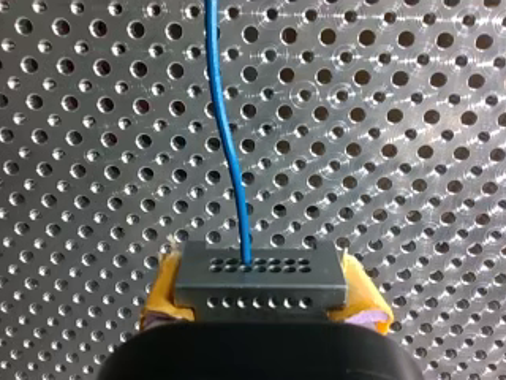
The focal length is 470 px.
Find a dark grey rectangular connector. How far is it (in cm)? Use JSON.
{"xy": [290, 287], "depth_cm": 11.3}
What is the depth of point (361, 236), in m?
0.292
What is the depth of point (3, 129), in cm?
27.6
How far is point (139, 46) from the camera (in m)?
0.254
